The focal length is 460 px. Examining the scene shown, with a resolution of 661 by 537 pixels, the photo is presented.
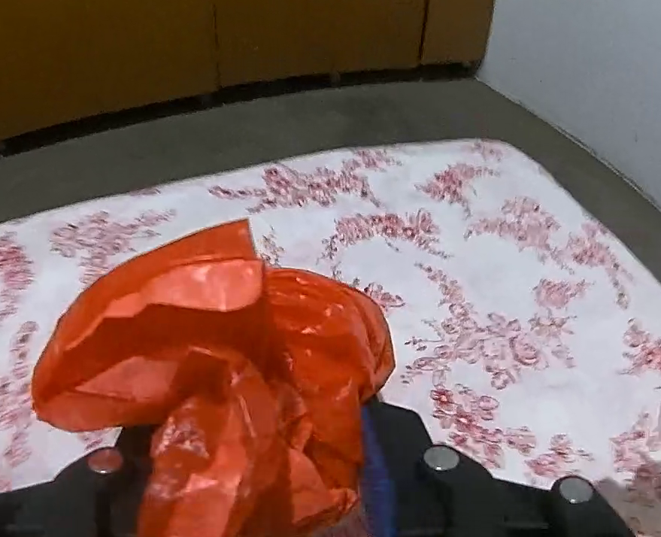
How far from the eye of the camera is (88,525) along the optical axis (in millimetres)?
57

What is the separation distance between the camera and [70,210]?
0.786ft

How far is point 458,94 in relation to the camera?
1.720 metres

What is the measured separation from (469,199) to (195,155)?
1.103m

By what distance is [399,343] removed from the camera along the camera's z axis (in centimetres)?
19.4

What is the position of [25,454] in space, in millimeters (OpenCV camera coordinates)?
(-113, 72, 136)

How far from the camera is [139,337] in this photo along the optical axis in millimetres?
68

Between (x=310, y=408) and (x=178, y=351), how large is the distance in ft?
0.123

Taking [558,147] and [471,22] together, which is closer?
[558,147]

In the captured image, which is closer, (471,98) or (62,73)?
(62,73)

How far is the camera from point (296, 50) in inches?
56.43

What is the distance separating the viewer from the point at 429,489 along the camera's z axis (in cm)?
7.6

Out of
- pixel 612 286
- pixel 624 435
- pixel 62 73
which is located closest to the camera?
pixel 624 435

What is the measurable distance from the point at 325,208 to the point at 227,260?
180 mm

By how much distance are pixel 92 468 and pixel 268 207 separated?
194 mm

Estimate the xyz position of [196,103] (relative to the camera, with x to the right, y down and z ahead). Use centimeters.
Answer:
(-44.6, -56.4, 145.4)

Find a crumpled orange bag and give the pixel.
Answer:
(213, 365)

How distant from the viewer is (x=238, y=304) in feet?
0.238
